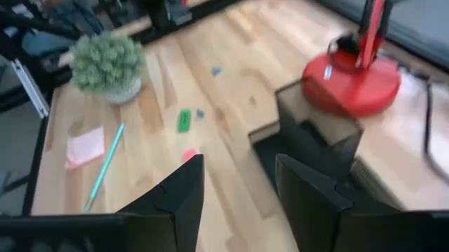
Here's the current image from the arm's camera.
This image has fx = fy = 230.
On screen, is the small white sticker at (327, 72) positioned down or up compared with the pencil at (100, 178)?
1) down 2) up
2
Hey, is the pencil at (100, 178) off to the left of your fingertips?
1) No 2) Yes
2
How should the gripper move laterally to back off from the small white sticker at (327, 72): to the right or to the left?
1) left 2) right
1
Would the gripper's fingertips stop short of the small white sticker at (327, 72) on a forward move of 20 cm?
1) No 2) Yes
2
